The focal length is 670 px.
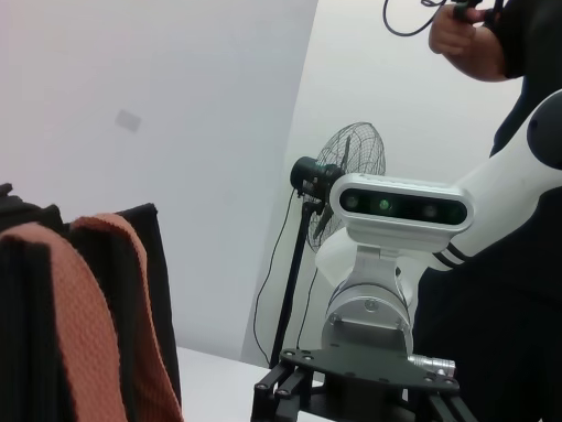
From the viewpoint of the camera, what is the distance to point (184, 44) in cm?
84.6

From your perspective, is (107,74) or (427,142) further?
(427,142)

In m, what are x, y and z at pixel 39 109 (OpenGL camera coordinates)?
(-0.315, 0.132, -0.868)

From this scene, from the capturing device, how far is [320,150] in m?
2.281

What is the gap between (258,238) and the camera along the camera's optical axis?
85.3cm

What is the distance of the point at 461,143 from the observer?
2.244 meters

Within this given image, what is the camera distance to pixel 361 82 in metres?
2.260

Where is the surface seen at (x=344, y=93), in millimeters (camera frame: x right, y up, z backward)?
(210, 393, -2265)

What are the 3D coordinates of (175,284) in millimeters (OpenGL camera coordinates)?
(-137, -96, -863)

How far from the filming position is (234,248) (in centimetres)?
85.6

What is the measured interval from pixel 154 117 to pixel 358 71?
4.935 ft

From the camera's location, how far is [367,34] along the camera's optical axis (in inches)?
88.69

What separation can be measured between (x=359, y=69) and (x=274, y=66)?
1468 millimetres

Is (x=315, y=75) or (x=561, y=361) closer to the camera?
(x=561, y=361)

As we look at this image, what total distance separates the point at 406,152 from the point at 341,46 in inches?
16.21

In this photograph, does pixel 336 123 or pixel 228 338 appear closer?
pixel 228 338

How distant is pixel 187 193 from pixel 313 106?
1469 mm

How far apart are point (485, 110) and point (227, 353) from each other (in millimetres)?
1638

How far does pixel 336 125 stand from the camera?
2.273 m

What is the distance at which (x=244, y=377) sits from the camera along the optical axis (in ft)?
2.735

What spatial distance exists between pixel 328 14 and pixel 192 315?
5.320ft
